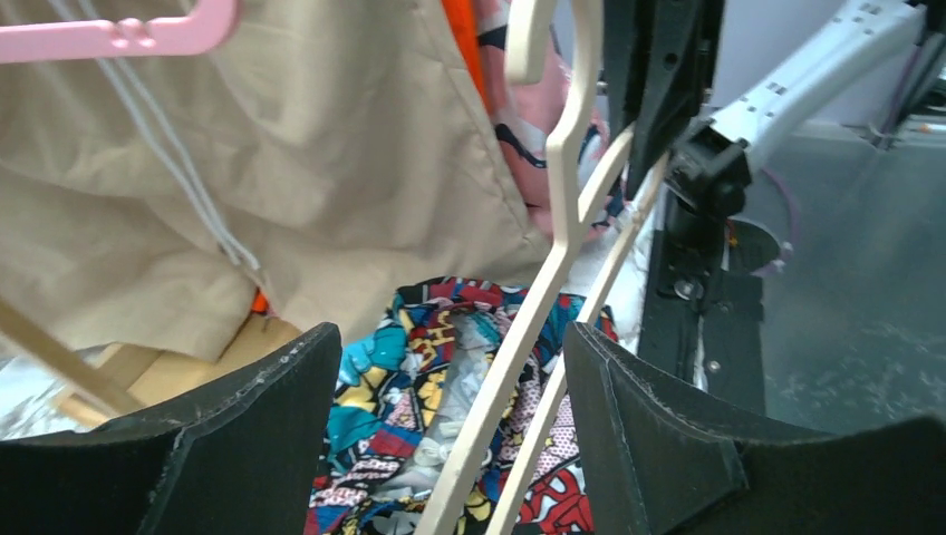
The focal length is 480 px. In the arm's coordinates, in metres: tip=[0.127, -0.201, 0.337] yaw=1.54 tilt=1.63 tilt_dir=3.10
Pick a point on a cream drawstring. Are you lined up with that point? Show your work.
Cream drawstring: pixel (238, 253)
Where the gripper would land if it went straight down: below the picture
Offset right in the picture ≈ -0.250 m
Offset up in the picture ≈ 0.256 m
Picture right, in the arm's axes = (cos(yaw), sin(yaw)) = (cos(1.54), sin(1.54)) = (0.031, 1.000)
Picture up, in the arm's axes = (-sin(yaw), cos(yaw)) = (-1.000, 0.031)
Move = offset right × picture right + offset up × picture up = -0.250 × (0.031, 1.000) + 0.256 × (-1.000, 0.031) = (-0.264, -0.242) m
Target = tip + move = (0.127, -0.201) + (-0.264, -0.242) = (-0.137, -0.443) m
Length of the move = √((-0.264)² + (-0.242)²) = 0.358 m
Lined up (within 0.02 m)? 0.358 ≥ 0.02, so no
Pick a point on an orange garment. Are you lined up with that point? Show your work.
Orange garment: pixel (464, 30)
Where the gripper would land if it went straight down: below the picture
Offset right in the picture ≈ -0.004 m
Offset up in the picture ≈ 0.340 m
Picture right, in the arm's axes = (cos(yaw), sin(yaw)) = (cos(1.54), sin(1.54)) = (0.031, 1.000)
Picture up, in the arm's axes = (-sin(yaw), cos(yaw)) = (-1.000, 0.031)
Move = offset right × picture right + offset up × picture up = -0.004 × (0.031, 1.000) + 0.340 × (-1.000, 0.031) = (-0.340, 0.007) m
Target = tip + move = (0.127, -0.201) + (-0.340, 0.007) = (-0.213, -0.194) m
Length of the move = √((-0.340)² + 0.007²) = 0.340 m
Lined up (within 0.02 m)? 0.340 ≥ 0.02, so no
